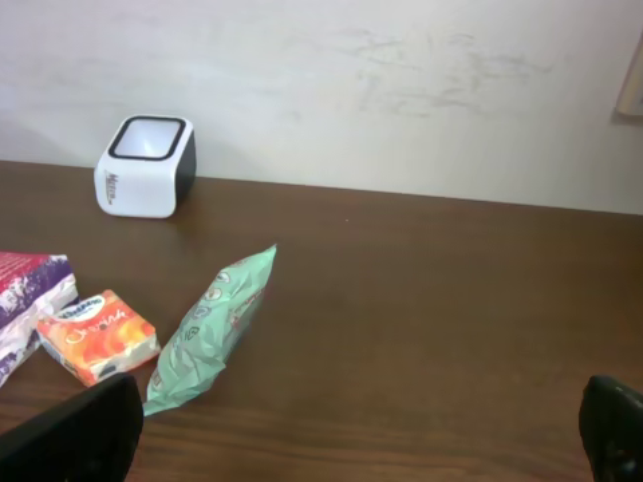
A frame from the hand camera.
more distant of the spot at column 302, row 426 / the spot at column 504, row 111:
spot at column 504, row 111
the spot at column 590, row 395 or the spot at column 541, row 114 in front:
spot at column 590, row 395
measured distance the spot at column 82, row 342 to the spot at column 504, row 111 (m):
0.527
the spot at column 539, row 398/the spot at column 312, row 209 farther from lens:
spot at column 312, row 209
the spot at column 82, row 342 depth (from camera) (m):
0.307
